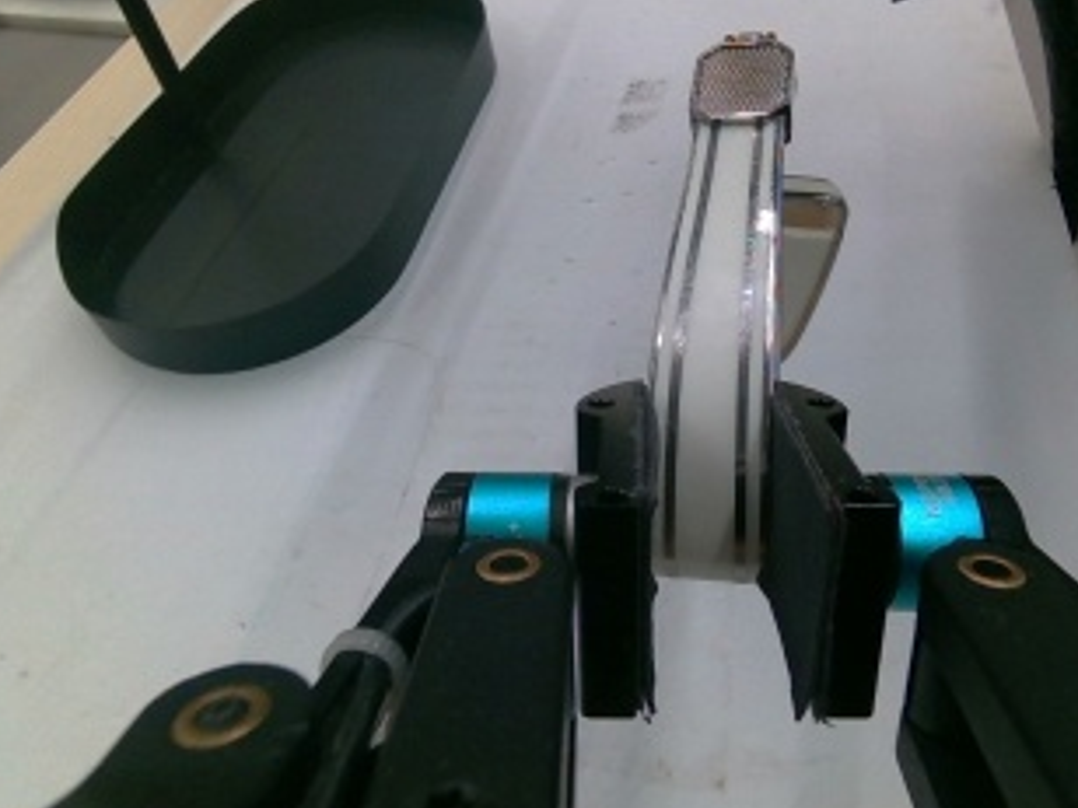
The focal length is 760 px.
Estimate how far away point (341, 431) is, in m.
0.299
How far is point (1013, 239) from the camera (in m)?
0.341
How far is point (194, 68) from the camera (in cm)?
40.6
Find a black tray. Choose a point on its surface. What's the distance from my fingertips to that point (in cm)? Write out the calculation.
Where the fingertips would meet: at (695, 463), depth ≈ 11.4 cm
Black tray: at (239, 222), depth ≈ 37.3 cm
Ahead = object depth - fingertip depth = 37.3 - 11.4 = 25.9 cm
Right of the fingertips ≈ -20.2 cm
Down from the fingertips ≈ -10.2 cm
Distance = sqrt(ahead^2 + right^2 + down^2) = sqrt(25.9^2 + (-20.2)^2 + (-10.2)^2) = 34.4 cm
